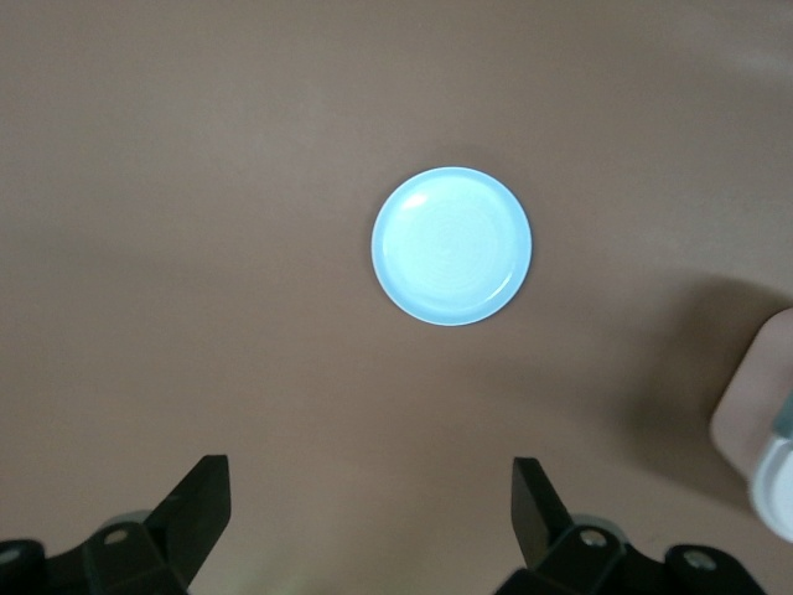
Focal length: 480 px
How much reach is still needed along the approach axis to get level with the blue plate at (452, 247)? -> Approximately 42.1 centimeters.
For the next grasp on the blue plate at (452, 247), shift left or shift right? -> Right.
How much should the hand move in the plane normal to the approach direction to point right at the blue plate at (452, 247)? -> 7.2 centimeters right, then 9.2 centimeters up.
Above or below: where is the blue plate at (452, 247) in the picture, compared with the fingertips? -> Above.
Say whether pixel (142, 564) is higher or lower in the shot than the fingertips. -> Lower.
